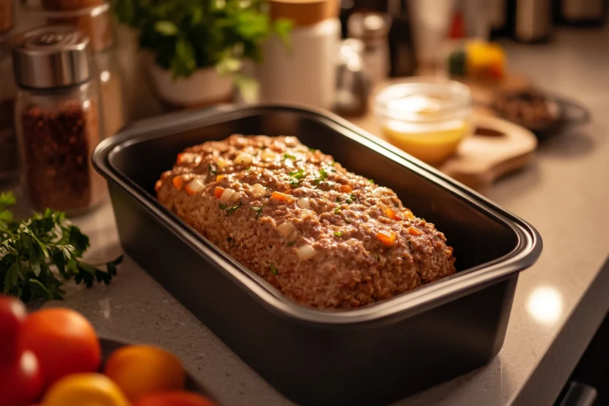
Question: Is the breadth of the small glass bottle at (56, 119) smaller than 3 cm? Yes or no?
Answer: no

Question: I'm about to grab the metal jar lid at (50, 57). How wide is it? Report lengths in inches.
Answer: approx. 1.7 in

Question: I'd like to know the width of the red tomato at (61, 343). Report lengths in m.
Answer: approx. 0.044 m

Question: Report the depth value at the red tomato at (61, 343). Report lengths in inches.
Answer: approx. 22.8 in

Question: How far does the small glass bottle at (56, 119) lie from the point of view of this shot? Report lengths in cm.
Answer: approx. 82.2 cm

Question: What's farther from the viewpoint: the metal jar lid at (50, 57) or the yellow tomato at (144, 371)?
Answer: the metal jar lid

